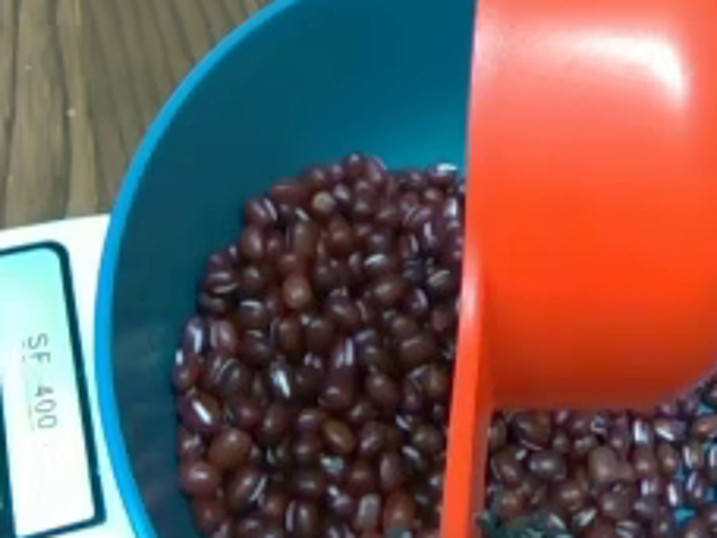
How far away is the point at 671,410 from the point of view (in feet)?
0.73

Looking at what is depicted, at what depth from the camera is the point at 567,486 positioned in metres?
0.20

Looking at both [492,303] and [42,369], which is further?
[42,369]

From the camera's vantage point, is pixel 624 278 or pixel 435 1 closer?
pixel 624 278

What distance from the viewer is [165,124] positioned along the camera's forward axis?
169 millimetres

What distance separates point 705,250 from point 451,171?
14.4 cm

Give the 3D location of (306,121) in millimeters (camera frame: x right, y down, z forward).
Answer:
(-10, -30, 209)

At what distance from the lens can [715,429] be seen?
0.725ft

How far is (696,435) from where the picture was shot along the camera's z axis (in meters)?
0.22

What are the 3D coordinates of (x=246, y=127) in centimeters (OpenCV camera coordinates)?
(-2.0, -2.6, 19.2)

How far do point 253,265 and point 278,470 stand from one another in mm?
39

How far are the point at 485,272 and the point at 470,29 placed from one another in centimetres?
12.9

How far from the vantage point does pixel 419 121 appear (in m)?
0.23

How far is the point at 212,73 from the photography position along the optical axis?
0.18 metres

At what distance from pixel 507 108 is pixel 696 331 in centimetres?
3.0

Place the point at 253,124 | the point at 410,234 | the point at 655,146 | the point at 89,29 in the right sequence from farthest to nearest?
the point at 89,29, the point at 410,234, the point at 253,124, the point at 655,146

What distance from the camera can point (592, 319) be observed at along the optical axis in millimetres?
98

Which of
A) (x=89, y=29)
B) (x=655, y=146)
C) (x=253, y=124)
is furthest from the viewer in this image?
(x=89, y=29)

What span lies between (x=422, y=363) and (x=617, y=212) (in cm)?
11.1

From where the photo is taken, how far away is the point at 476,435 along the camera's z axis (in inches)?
3.52

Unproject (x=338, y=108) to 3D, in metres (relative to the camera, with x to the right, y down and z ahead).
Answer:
(-0.003, -0.033, 0.213)
